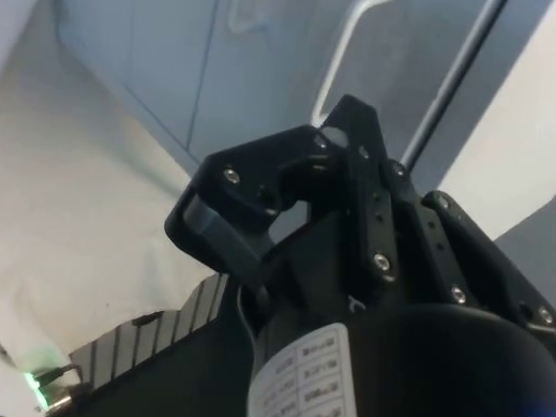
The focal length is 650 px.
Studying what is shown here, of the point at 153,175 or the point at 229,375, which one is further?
the point at 229,375

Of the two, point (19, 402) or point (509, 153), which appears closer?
point (509, 153)

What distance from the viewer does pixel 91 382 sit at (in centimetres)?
102.6

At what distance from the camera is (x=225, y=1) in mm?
365

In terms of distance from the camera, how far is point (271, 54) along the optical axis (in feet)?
1.157

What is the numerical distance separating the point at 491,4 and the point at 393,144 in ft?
0.254

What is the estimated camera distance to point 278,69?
0.353 metres

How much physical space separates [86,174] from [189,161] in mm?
254

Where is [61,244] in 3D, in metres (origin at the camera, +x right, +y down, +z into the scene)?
(-0.242, 0.041, 0.726)

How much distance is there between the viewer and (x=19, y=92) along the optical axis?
1.791ft

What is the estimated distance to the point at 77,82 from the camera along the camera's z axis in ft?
1.892

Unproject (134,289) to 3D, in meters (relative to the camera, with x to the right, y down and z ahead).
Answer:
(-0.200, 0.114, 0.903)

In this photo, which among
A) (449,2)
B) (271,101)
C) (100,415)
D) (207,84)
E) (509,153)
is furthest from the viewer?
(100,415)

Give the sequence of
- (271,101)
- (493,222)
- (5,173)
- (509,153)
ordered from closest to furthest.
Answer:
(509,153) → (271,101) → (493,222) → (5,173)

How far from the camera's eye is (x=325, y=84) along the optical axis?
32.5cm

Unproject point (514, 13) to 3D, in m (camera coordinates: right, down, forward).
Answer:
(0.086, -0.071, 0.243)

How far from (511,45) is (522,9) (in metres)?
0.014

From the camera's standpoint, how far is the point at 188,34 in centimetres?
40.2

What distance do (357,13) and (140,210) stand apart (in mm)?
554

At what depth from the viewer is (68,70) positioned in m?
0.561

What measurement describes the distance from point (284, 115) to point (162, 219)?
0.494 m

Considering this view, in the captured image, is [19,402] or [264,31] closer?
[264,31]

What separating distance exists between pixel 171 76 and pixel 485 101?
233 millimetres
